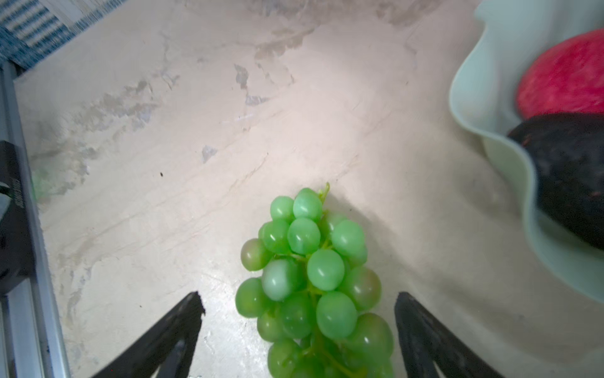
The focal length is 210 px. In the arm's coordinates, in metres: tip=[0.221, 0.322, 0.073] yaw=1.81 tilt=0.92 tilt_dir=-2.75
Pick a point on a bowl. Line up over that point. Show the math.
Bowl: pixel (525, 26)
Going straight down, the gripper lands at: (300, 306)
Offset right in the picture ≈ 0.154 m
Offset up in the picture ≈ 0.155 m
Picture right, in the arm's axes = (cos(yaw), sin(yaw)) = (cos(1.81), sin(1.81)) = (-0.237, 0.972)
Picture up, in the arm's axes = (-sin(yaw), cos(yaw)) = (-0.972, -0.237)
Move = offset right × picture right + offset up × picture up = 0.154 × (-0.237, 0.972) + 0.155 × (-0.972, -0.237) = (-0.187, 0.113) m
Goal = tip + move = (0.221, 0.322) + (-0.187, 0.113) = (0.034, 0.435) m
Distance to move = √((-0.187)² + 0.113²) = 0.218 m
Already lined up (within 0.02 m)? 0.218 ≥ 0.02, so no
